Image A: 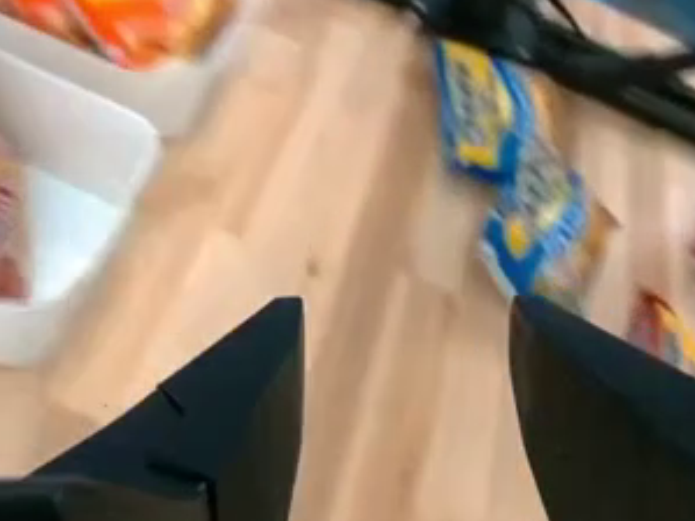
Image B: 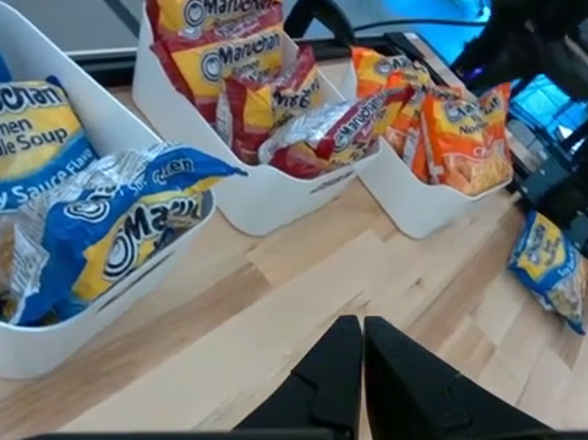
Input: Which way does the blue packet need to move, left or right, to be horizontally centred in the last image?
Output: right
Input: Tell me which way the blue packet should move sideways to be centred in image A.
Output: left
